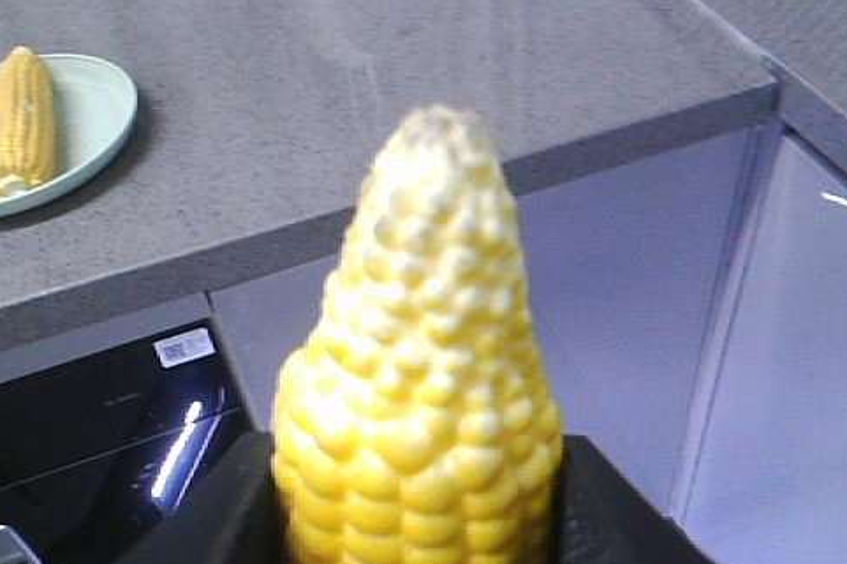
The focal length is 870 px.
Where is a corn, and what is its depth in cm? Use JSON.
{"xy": [416, 418], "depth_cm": 10.2}
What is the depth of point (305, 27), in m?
0.78
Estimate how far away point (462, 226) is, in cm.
10.0
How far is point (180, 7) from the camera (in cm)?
83.2
